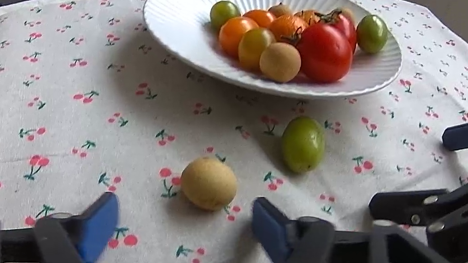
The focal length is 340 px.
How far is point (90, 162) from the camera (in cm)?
18.4
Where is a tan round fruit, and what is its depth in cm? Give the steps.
Position in the image: (280, 63)
Edges: (260, 55), (300, 68)
Size in pixels = √((300 − 260)² + (68 − 55)²) = 42 px
Actual size ≈ 2.6 cm
Distance = focal length × actual size / size in pixels = 340 × 2.6 / 42 = 21.0 cm
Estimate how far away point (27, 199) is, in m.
0.16
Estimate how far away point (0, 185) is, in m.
0.17
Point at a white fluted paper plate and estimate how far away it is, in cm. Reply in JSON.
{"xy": [178, 9], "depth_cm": 27.3}
